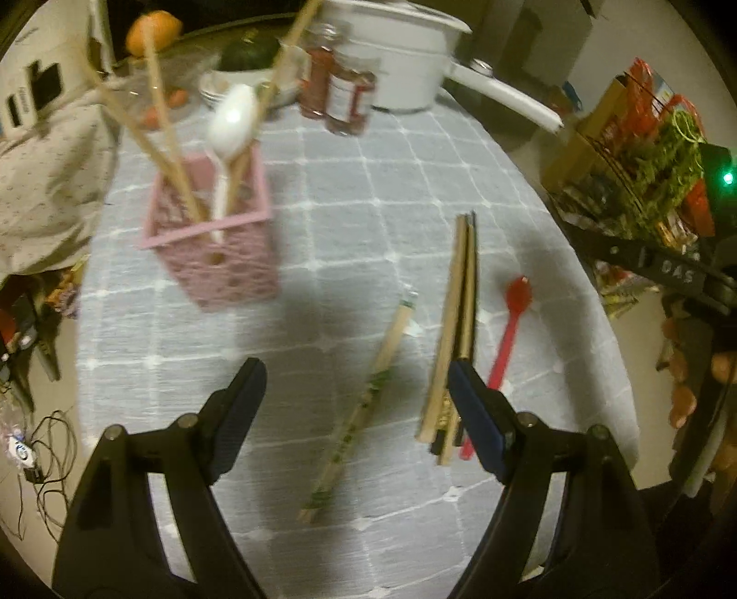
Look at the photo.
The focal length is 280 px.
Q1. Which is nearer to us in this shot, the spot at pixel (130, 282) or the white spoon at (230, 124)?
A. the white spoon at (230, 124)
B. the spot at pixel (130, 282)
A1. A

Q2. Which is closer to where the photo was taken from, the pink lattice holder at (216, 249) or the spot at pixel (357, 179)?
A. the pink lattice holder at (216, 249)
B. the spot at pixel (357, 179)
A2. A

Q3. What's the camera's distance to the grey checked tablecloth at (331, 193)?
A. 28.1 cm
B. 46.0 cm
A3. A

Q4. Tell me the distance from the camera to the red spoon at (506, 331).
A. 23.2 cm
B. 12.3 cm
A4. A

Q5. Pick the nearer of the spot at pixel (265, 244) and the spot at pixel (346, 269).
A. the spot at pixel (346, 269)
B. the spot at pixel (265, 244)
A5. B

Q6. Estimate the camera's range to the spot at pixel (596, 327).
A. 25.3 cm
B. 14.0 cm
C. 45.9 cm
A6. A

